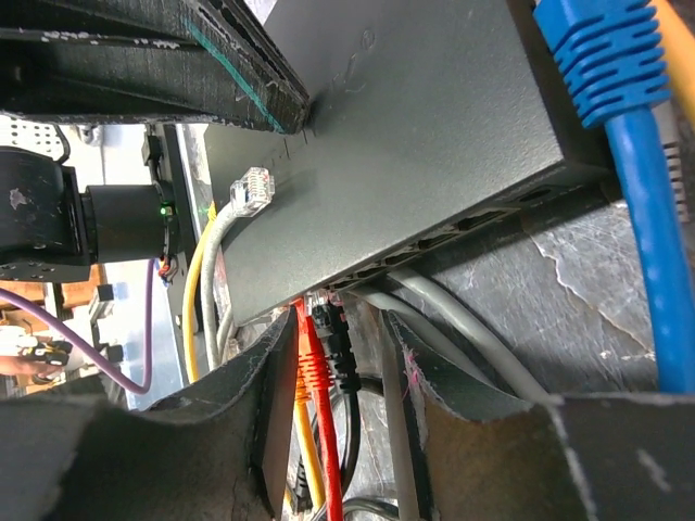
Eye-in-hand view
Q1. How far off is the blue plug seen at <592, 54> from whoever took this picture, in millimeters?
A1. 64 millimeters

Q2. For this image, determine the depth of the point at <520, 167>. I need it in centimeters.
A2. 8.0 centimeters

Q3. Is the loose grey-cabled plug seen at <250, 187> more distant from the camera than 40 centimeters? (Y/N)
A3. N

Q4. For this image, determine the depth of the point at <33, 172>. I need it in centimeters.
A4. 28.1 centimeters

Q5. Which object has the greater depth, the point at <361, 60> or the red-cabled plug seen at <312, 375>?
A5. The red-cabled plug seen at <312, 375>

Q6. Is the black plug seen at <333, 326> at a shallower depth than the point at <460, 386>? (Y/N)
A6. N

